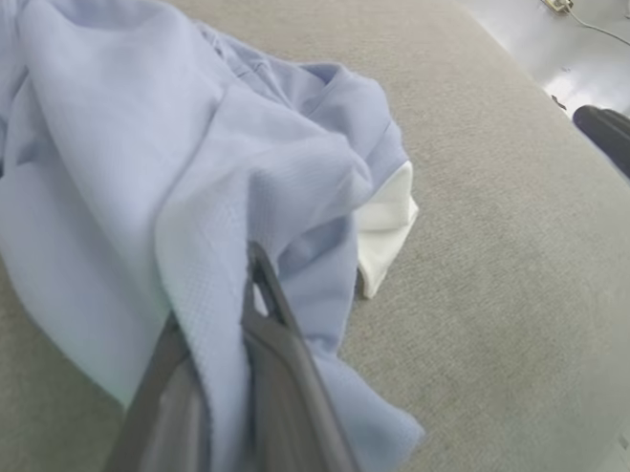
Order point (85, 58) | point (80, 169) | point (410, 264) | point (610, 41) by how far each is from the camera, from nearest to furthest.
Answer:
1. point (80, 169)
2. point (85, 58)
3. point (410, 264)
4. point (610, 41)

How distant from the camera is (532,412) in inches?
11.41

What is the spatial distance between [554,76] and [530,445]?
180.8 cm

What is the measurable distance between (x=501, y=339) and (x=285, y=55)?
23.1 centimetres

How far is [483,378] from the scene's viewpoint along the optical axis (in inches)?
10.99

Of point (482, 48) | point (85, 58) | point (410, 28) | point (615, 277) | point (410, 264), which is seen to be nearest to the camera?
point (85, 58)

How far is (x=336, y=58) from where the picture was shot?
0.365m

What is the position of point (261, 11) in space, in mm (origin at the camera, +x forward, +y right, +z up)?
(357, -41, 175)

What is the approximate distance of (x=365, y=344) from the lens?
242mm

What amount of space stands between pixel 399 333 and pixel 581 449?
0.134 m

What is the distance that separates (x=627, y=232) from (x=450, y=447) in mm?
317

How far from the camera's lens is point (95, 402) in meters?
0.160

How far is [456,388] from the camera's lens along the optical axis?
26.5cm

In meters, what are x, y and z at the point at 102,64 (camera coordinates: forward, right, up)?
(0.151, -0.074, 0.061)

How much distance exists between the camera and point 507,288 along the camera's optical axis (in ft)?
1.069

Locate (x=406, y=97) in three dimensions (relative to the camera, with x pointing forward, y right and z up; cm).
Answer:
(38.3, 7.0, 10.9)

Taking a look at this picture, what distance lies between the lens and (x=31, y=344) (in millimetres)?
156

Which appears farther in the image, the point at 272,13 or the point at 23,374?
the point at 272,13

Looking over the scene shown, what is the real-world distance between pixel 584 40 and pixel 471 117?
6.723ft

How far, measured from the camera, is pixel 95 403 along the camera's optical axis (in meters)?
0.160

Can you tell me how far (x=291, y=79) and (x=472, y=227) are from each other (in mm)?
162

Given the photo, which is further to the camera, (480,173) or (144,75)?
(480,173)
